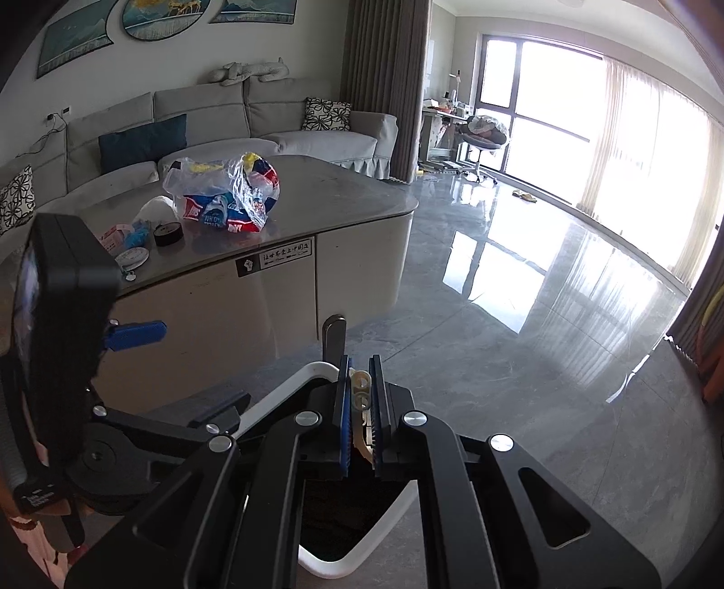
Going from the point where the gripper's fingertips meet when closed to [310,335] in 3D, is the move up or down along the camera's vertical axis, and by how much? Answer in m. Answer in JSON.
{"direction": "down", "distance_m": 0.034}

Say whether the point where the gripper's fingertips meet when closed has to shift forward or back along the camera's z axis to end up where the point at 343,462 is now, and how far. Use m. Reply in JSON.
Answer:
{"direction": "back", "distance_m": 0.063}

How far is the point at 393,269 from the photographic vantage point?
56.7cm

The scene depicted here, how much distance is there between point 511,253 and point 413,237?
23.13 inches

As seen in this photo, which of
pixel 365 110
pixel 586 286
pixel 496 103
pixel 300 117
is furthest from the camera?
pixel 496 103

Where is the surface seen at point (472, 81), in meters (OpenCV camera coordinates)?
(1.545, -2.996, 2.760)

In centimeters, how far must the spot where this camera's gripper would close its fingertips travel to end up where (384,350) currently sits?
65.8

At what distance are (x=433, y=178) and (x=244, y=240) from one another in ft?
8.962

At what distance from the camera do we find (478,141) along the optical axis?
263.1cm

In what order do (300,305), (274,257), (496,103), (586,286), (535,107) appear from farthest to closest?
1. (496,103)
2. (535,107)
3. (586,286)
4. (300,305)
5. (274,257)

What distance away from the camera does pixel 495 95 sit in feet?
9.123

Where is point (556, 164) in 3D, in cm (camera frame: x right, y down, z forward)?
(249.2, -170.1, 259.0)

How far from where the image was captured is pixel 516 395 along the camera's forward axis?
0.657m

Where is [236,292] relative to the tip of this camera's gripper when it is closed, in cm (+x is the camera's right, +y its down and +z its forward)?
(-17.8, -4.5, 23.9)

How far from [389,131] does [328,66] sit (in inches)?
44.64

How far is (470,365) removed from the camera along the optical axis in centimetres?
74.4

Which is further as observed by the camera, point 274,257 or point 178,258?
point 274,257

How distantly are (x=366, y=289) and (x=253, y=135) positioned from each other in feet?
6.330

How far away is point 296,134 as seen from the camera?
5.296 feet

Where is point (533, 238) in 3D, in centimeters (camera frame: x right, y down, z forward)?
(121.4, -42.1, 166.4)

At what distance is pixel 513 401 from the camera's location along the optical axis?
2.106ft

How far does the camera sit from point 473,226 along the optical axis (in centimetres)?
165.3

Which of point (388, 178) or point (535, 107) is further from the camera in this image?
point (535, 107)

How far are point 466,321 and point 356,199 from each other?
0.601 metres

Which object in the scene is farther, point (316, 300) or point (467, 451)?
point (316, 300)

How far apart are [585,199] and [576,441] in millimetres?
3304

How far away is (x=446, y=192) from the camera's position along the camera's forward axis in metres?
2.232
